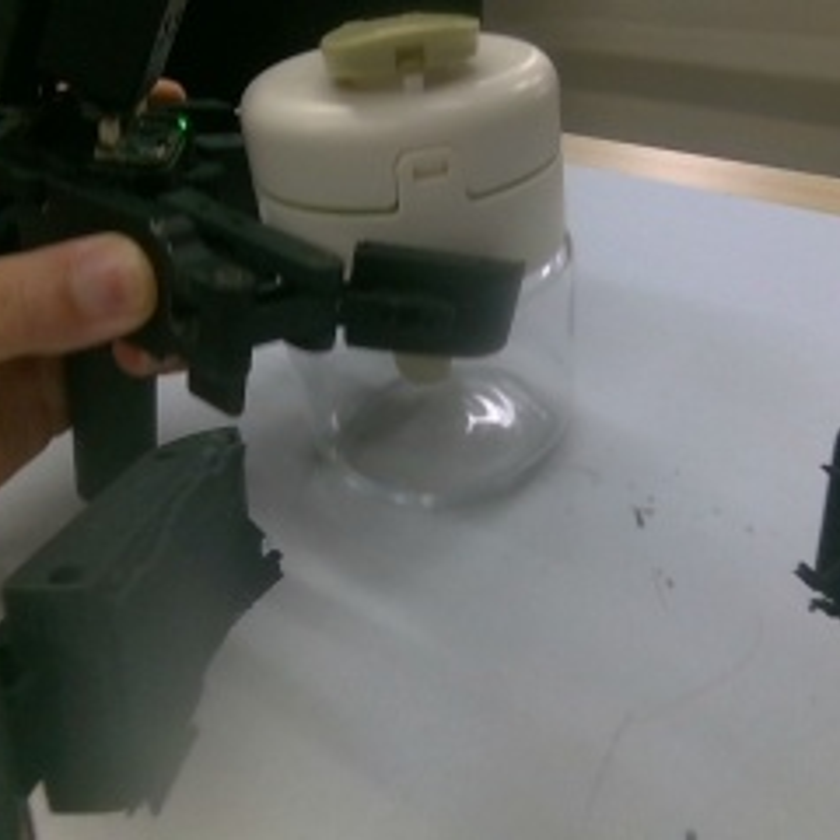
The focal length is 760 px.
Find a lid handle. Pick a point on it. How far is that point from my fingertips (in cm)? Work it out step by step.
Where the fingertips would meet: at (524, 463), depth ≈ 11.2 cm
Lid handle: at (400, 47), depth ≈ 15.8 cm
Ahead = object depth - fingertip depth = 15.8 - 11.2 = 4.6 cm
Right of the fingertips ≈ -2.2 cm
Down from the fingertips ≈ -8.4 cm
Total distance = √(ahead² + right² + down²) = √(4.6² + (-2.2)² + (-8.4)²) = 9.8 cm
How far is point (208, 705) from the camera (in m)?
0.180
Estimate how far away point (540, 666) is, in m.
0.180
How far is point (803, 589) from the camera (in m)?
0.191
